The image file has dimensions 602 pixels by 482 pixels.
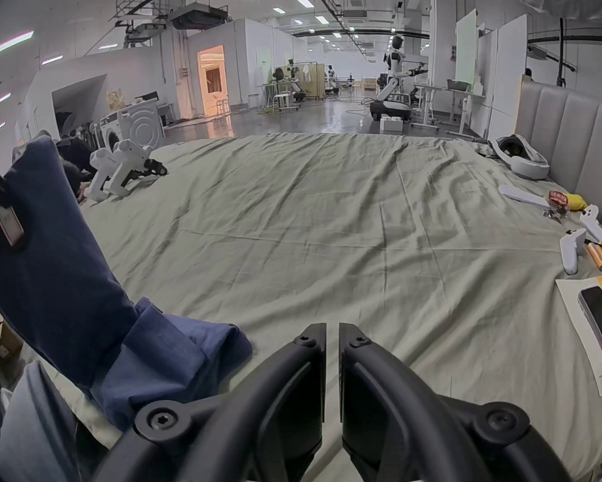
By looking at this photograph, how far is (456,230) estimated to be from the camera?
0.347 meters

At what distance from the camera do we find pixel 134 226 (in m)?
0.462

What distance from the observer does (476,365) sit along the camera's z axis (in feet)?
0.572

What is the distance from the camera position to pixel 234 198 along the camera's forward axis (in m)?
0.506

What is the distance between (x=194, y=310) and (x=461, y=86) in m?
4.006

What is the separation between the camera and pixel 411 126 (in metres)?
3.109

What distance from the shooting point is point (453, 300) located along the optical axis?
24.3 centimetres

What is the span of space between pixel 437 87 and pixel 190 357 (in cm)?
445.0

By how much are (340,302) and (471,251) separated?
9.10 inches

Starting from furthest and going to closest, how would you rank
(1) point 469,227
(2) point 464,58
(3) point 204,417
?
(2) point 464,58 → (1) point 469,227 → (3) point 204,417

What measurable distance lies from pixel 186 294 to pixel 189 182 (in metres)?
0.433

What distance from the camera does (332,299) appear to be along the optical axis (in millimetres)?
274

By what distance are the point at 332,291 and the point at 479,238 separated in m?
0.275

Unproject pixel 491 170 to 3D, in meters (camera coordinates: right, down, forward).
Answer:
(0.579, -0.216, 0.535)

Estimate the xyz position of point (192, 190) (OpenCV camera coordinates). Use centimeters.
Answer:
(-28.8, -12.8, 56.9)

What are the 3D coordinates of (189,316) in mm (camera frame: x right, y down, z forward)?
(-142, 95, 268)

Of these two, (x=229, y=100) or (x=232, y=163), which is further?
(x=229, y=100)

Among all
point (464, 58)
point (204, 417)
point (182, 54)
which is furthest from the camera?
point (182, 54)

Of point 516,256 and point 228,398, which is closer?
point 228,398

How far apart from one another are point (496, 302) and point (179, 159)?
1083 mm

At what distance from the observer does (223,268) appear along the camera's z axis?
1.097 feet

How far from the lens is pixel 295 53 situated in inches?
217.60

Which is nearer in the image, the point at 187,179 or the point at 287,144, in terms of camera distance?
the point at 187,179
